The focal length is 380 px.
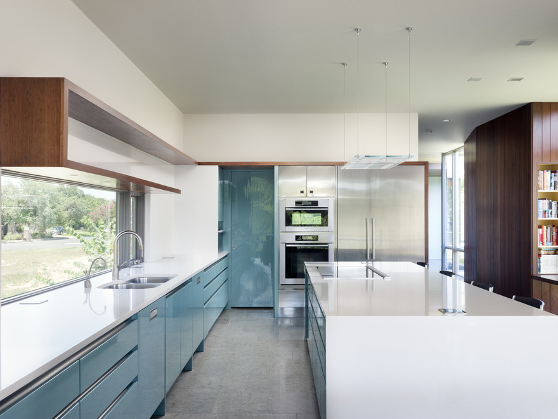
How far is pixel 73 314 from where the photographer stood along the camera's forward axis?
199cm

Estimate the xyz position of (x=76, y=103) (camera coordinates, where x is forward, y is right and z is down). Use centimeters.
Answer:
(222, -117, -61)

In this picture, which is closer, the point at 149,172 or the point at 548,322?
the point at 548,322

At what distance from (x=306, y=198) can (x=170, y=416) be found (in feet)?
10.4

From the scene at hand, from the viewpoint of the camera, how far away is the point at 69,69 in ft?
8.61

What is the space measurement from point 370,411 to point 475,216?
568 cm

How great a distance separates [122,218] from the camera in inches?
154

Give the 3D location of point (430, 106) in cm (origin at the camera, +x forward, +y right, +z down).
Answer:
(516, 208, -140)

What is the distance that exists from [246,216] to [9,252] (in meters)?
3.73

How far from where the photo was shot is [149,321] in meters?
2.36

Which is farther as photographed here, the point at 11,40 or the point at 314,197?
the point at 314,197

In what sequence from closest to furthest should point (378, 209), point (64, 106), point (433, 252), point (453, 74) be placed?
point (64, 106)
point (453, 74)
point (378, 209)
point (433, 252)

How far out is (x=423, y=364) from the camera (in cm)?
202

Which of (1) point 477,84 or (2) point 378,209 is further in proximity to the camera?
(2) point 378,209

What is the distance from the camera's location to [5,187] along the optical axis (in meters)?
2.17

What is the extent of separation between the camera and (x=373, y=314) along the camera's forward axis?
2.06m

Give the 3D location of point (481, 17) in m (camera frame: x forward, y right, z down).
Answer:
(2.82, 1.52, -1.44)

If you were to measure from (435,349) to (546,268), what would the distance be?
4075 mm

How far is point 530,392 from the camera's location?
6.60ft

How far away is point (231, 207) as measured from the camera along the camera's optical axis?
19.0 feet

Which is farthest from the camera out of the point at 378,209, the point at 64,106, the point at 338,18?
the point at 378,209

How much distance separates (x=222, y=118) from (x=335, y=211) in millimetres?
2145

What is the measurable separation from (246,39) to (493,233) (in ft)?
16.5
